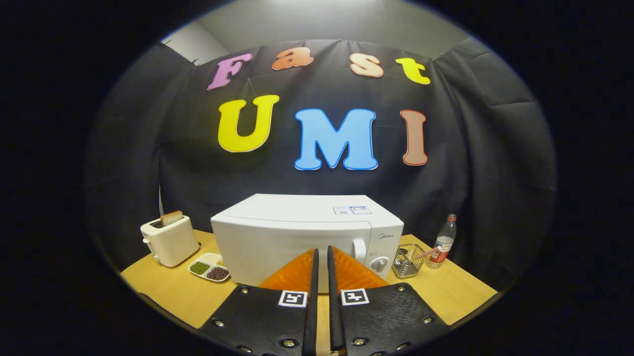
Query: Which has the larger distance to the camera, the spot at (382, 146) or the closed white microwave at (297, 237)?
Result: spot at (382, 146)
